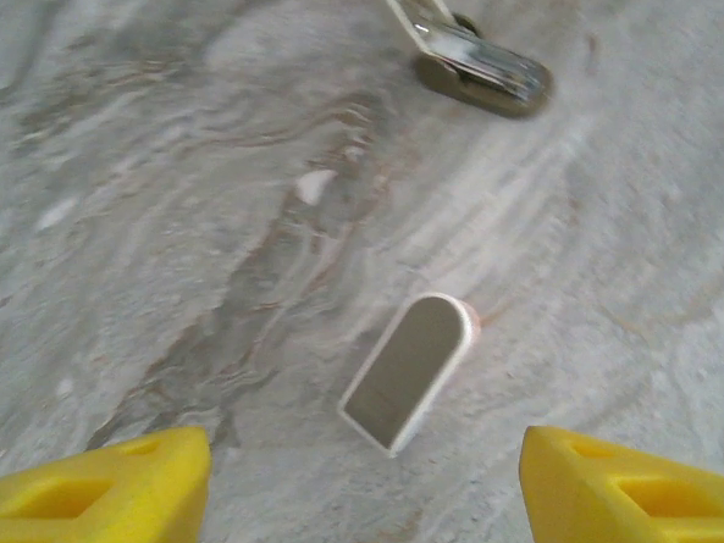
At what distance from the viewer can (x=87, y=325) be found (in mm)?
272

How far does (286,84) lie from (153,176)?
9.8 centimetres

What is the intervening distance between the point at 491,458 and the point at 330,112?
190 millimetres

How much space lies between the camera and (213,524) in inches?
8.56

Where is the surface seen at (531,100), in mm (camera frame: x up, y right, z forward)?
(78, 77, 219)

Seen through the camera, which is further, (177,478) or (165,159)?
(165,159)

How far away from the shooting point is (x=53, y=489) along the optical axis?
0.226 ft

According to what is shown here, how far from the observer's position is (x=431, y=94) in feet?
0.81

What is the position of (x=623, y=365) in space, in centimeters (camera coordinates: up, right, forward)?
(-3.7, 10.2, 18.7)

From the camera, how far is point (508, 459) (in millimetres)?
189

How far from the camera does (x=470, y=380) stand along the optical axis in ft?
0.66

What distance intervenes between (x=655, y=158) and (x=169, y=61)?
0.29m

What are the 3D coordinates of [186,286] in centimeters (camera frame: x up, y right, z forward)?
(-0.8, -9.6, 25.9)

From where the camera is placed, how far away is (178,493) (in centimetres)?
7.9

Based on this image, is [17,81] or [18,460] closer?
[18,460]

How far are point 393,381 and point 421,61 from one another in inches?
5.96

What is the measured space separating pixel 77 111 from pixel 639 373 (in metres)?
0.37

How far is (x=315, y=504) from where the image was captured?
0.678ft

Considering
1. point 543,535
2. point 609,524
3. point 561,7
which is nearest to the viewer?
point 609,524

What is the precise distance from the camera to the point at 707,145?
0.20 meters

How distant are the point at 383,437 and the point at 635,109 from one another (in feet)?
0.59

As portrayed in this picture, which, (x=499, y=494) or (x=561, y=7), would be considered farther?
(x=561, y=7)

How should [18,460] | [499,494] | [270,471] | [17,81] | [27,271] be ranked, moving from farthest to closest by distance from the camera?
1. [17,81]
2. [27,271]
3. [18,460]
4. [270,471]
5. [499,494]
